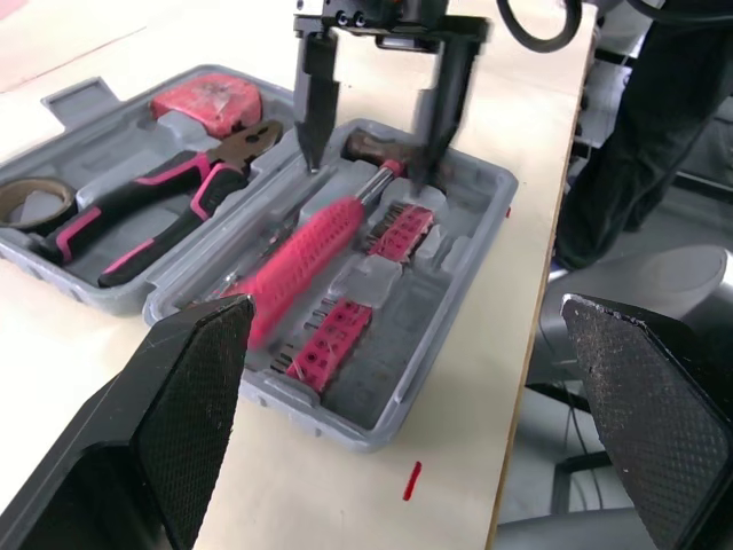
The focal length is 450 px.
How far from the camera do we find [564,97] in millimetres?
414

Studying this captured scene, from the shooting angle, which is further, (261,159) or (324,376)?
(261,159)

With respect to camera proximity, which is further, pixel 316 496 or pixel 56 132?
pixel 56 132

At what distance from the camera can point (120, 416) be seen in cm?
5.8

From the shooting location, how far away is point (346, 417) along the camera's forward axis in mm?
183

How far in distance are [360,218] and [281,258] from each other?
0.056 meters

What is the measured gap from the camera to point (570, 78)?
443 millimetres

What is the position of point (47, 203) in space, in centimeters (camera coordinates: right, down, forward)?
(-16.4, -3.5, 23.0)

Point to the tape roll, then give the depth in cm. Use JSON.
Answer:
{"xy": [29, 199], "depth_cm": 23.0}

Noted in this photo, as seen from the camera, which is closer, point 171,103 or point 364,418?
point 364,418

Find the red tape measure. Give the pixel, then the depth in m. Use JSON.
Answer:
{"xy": [212, 92], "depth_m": 0.302}

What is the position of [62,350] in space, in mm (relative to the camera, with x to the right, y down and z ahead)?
(-128, 33, 189)

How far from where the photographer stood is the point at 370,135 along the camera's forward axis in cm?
29.8

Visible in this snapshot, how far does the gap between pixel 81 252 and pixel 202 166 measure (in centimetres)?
7.9

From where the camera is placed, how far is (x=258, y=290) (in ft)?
0.640

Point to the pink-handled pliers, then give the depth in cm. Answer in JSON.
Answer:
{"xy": [166, 186], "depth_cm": 24.4}

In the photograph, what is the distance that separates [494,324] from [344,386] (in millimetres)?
91

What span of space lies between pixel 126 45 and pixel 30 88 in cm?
9.3

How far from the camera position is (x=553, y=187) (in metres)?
0.316

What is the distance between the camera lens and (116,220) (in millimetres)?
226
